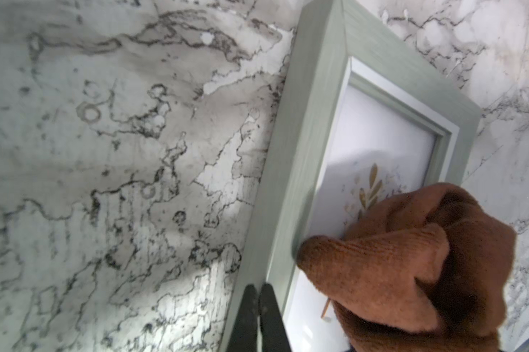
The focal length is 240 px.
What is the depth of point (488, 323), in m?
0.095
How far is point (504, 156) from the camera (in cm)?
20.8
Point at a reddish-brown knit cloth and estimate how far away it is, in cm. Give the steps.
Position in the image: (413, 276)
Endpoints: (308, 277), (507, 277)
Size in the image = 507 - 308 = 199 px
Real size ≈ 8.2 cm
Depth = focal length * real size / size in the image = 240 * 8.2 / 199 = 9.9 cm
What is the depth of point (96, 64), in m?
0.071
